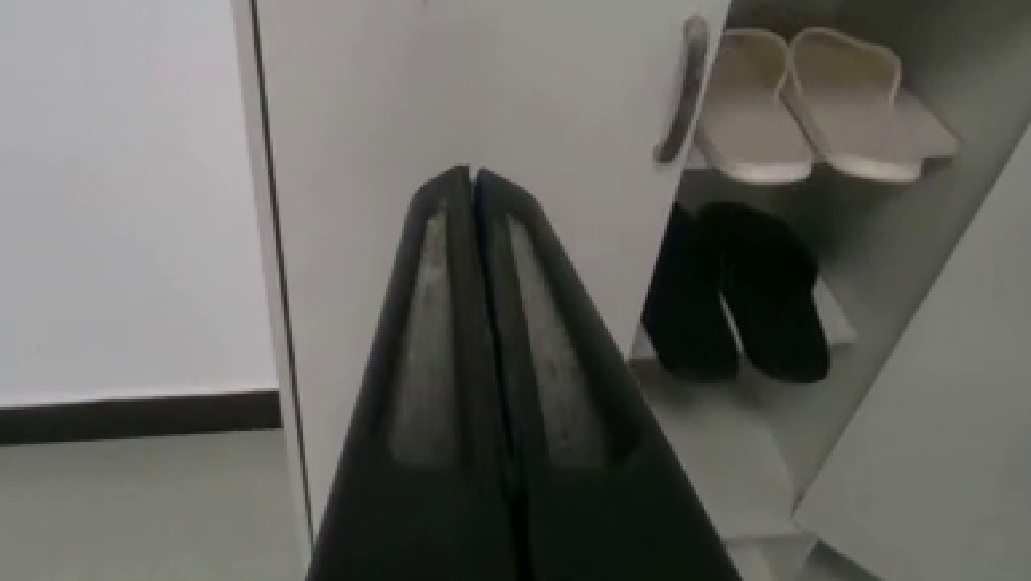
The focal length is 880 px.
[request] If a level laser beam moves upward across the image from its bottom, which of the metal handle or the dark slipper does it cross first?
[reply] The dark slipper
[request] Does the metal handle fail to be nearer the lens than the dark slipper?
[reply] No
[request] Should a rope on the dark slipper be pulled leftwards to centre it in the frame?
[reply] Yes
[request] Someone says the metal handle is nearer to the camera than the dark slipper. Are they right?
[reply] Yes
